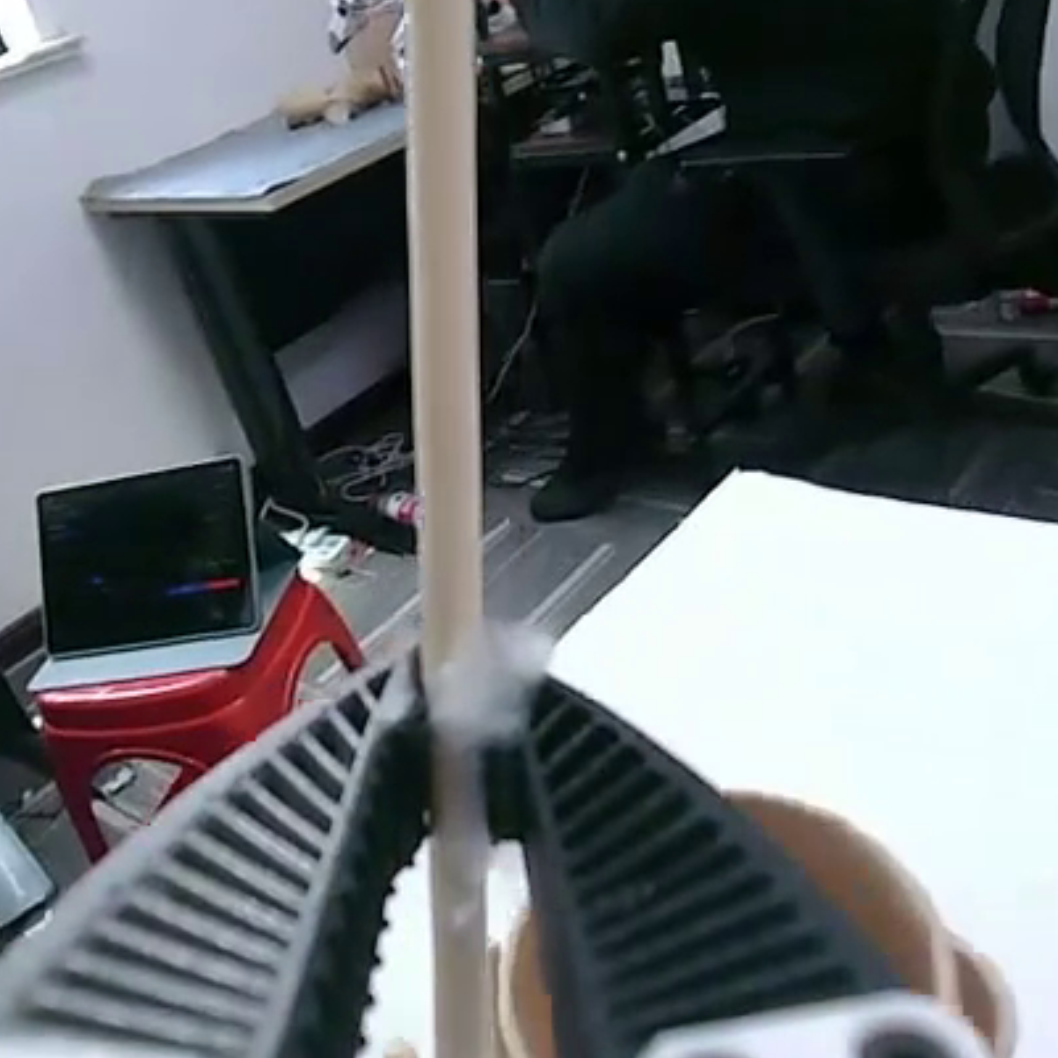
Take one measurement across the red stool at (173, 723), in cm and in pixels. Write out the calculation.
Real size ≈ 34.4 cm
Endpoints: (58, 781), (350, 635)
Size in pixels = √((350 - 58)² + (781 - 635)²) = 326 px
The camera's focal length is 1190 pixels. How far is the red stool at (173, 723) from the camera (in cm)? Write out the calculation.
Depth = focal length × real size / size in pixels = 1190 × 34.4 / 326 = 125.6 cm
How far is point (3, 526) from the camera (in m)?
2.012
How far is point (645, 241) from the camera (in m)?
1.770
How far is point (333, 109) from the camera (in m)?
2.181
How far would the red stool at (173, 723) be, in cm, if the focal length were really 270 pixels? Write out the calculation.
Depth = focal length × real size / size in pixels = 270 × 34.4 / 326 = 28.5 cm
